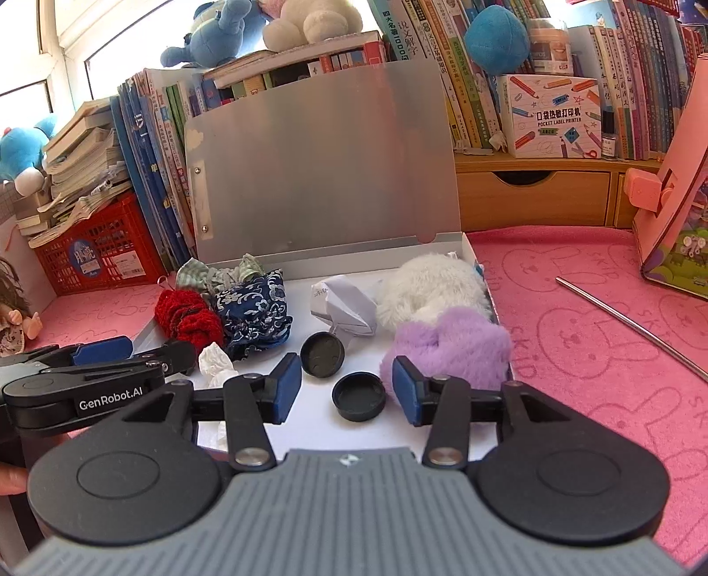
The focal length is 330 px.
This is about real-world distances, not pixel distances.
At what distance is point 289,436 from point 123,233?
40.8 centimetres

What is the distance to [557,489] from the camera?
42 mm

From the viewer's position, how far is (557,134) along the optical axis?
28.5 centimetres

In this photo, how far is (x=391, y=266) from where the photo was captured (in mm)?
330

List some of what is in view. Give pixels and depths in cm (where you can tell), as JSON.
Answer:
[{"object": "pink stand", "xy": [678, 186]}, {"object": "white plush", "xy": [429, 288], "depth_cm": 22.8}, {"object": "purple plush", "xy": [451, 350], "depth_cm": 17.2}, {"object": "blue floral pouch", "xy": [256, 310], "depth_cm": 26.5}, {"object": "metal rod", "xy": [634, 326]}]

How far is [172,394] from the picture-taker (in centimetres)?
7.9

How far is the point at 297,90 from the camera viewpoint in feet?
1.030

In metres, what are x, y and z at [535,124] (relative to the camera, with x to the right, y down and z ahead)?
(0.198, -0.176, 0.287)

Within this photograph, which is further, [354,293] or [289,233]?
[289,233]

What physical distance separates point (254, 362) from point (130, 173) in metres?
0.326

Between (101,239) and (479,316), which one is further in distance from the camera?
(101,239)

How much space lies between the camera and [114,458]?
0.046m

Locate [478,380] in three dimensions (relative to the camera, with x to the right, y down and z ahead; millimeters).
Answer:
(64, 48, 158)

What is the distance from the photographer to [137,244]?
1.324 feet

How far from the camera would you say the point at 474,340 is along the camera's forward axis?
0.555 ft

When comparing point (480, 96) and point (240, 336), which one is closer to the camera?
point (240, 336)

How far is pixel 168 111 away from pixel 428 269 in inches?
14.74

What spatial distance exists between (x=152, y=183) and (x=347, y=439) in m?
0.402
